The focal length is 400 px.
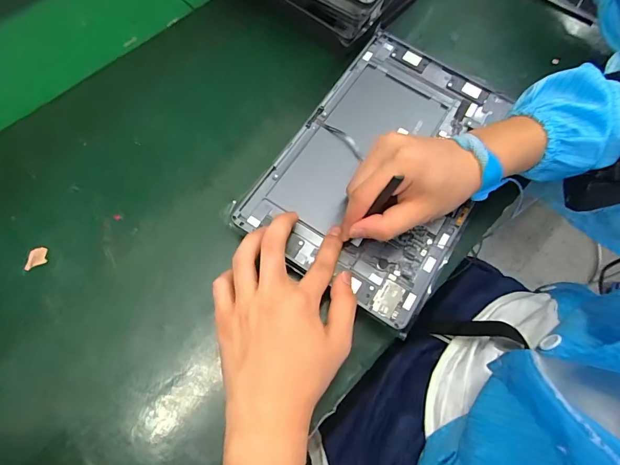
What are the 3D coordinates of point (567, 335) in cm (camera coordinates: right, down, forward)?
(23.0, 9.2, 35.4)

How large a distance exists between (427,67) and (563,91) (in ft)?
0.421

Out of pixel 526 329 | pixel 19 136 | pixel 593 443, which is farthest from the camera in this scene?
pixel 526 329

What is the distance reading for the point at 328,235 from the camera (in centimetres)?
32.8

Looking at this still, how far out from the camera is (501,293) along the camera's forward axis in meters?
0.507

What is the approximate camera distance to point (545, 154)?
12.33 inches

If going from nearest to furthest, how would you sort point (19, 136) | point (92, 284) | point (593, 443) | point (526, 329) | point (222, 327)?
point (593, 443), point (222, 327), point (92, 284), point (19, 136), point (526, 329)

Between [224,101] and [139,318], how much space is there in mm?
219

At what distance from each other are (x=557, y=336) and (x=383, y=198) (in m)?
0.218

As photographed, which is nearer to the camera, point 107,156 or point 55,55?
point 107,156

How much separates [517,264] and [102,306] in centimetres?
107.7

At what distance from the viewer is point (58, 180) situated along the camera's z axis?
1.186 feet

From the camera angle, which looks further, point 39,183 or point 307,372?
point 39,183

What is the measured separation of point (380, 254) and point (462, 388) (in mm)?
189

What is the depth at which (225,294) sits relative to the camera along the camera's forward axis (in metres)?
0.295

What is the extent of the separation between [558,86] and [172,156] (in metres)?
0.338

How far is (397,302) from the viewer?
1.045ft

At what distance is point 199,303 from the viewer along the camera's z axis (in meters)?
0.332

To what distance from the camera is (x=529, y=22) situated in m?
0.459

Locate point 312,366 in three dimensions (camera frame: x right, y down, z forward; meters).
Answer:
(0.002, 0.090, 0.266)

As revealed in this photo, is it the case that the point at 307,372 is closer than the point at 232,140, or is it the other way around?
the point at 307,372

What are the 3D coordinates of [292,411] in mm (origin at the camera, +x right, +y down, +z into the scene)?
(-11, 113, 251)

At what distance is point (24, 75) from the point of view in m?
0.433
